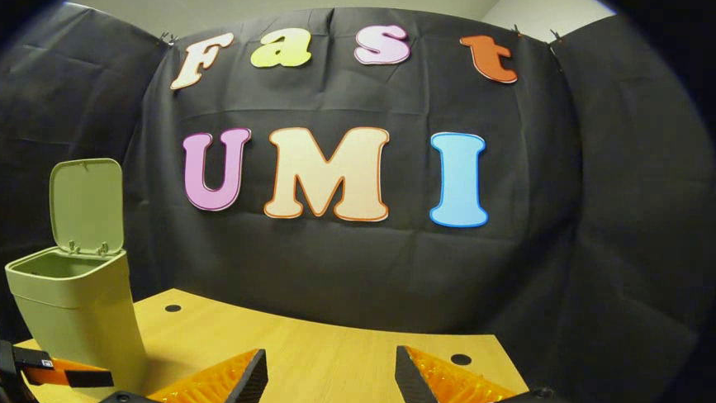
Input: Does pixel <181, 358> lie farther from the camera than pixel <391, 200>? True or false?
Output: False.
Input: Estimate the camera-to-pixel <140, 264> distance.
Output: 80.8 cm.
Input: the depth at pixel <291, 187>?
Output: 74.3 cm.
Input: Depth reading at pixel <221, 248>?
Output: 75.9 cm.
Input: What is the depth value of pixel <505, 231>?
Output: 66.1 cm.
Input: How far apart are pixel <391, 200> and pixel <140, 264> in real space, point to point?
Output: 99.3 cm.
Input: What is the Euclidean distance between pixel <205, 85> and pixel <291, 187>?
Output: 62.2 cm.
